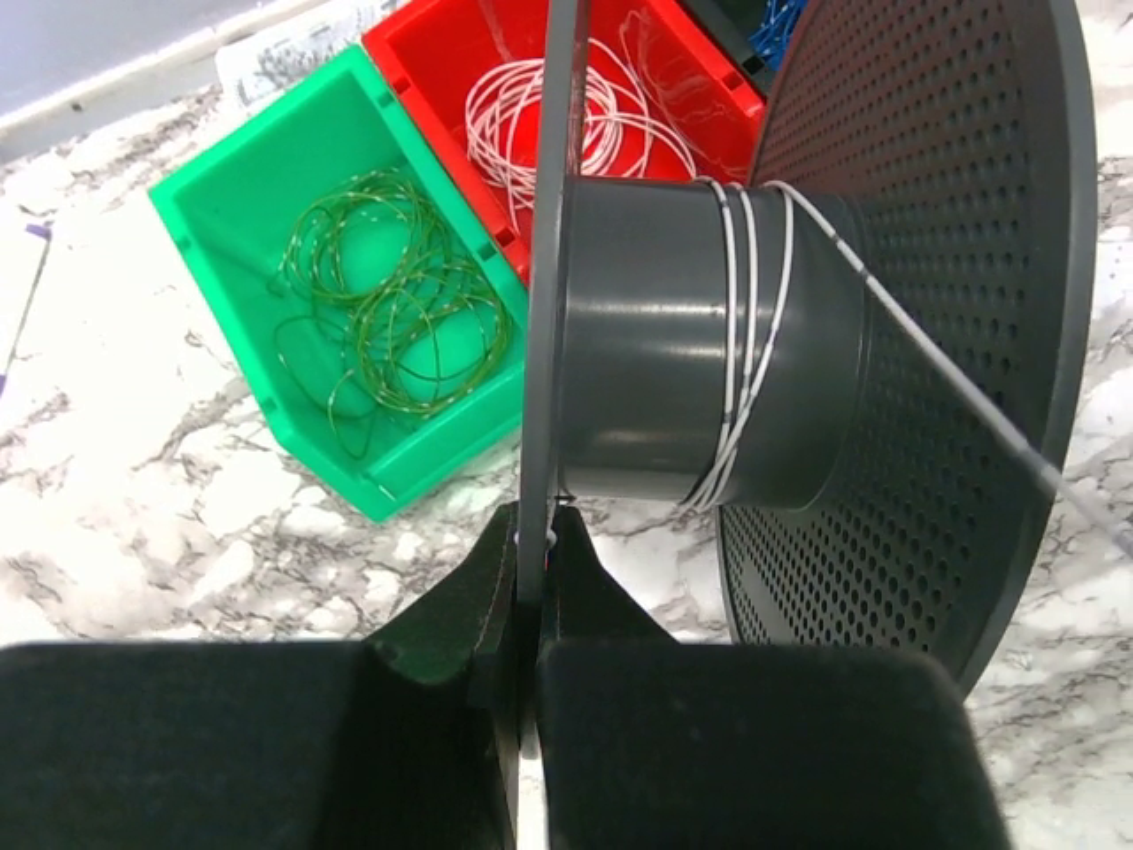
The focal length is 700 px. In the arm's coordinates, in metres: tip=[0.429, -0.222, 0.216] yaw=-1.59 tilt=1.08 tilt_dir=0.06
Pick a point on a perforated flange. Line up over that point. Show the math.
Perforated flange: at (942, 114)
Spot straight below the gripper: (615, 549)
Error right in the image ≈ 0.073 m
Error up in the image ≈ 0.060 m
Image right, in the arm's axes = (cos(yaw), sin(yaw)) = (cos(-1.59), sin(-1.59)) = (-0.019, -1.000)
Image up, in the arm's axes = (-sin(yaw), cos(yaw)) = (1.000, -0.019)
Move = error right · image right + error up · image up = 0.073 · (-0.019, -1.000) + 0.060 · (1.000, -0.019) = (0.059, -0.074) m
Target = tip + move = (0.429, -0.222) + (0.059, -0.074) = (0.488, -0.296) m
Length of the move = √(0.059² + (-0.074)²) = 0.095 m
Lined up already (within 0.02 m)? 0.095 ≥ 0.02, so no
